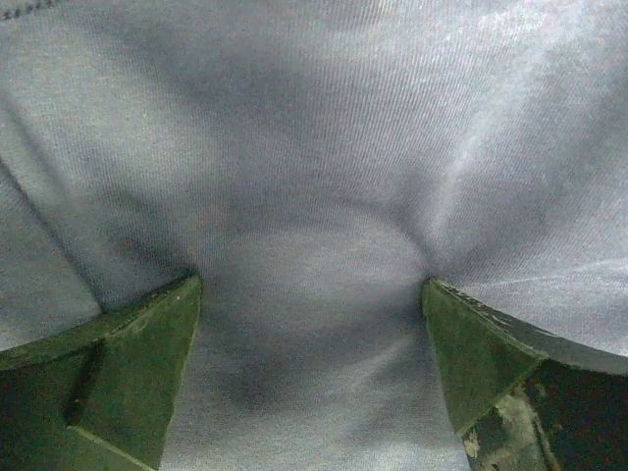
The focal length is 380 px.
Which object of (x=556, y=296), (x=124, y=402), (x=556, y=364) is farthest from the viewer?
(x=556, y=296)

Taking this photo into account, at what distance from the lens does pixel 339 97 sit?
11.8cm

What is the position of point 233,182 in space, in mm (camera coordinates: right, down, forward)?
(-26, -18, 123)

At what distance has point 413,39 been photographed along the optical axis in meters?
0.114

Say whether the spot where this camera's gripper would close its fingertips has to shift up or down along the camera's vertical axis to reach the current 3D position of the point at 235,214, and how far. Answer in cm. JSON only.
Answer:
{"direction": "up", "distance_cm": 2.8}

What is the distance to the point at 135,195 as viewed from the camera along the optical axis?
120 mm

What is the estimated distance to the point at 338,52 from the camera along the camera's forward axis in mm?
113

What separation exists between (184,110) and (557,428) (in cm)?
12.4

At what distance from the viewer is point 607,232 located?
5.30 inches

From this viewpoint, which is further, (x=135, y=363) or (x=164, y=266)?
(x=164, y=266)

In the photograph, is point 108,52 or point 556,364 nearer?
point 556,364

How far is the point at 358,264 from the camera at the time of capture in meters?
0.136

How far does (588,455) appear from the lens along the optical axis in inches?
2.60

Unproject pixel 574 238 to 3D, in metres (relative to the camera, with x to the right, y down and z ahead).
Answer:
(0.092, 0.000, 0.134)

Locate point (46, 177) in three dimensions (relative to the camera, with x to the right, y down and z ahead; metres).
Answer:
(-0.086, -0.020, 0.121)

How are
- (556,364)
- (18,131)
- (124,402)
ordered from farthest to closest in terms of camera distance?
(18,131) → (124,402) → (556,364)

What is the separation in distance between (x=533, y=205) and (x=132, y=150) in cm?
13.7

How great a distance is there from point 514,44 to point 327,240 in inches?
3.41

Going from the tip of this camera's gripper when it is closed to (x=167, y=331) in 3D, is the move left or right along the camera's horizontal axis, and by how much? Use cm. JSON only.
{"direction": "left", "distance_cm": 4.4}

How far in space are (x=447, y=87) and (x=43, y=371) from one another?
127 mm

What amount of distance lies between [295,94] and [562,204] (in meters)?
0.102

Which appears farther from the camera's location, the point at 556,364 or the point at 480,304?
the point at 480,304

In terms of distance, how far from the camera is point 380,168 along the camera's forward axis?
122 millimetres

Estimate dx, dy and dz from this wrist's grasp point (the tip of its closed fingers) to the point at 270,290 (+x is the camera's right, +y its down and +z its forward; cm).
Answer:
(-1.5, 0.0, -0.8)

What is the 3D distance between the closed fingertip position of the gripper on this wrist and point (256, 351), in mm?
33

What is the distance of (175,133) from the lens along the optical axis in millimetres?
117

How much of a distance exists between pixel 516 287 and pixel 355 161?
88mm
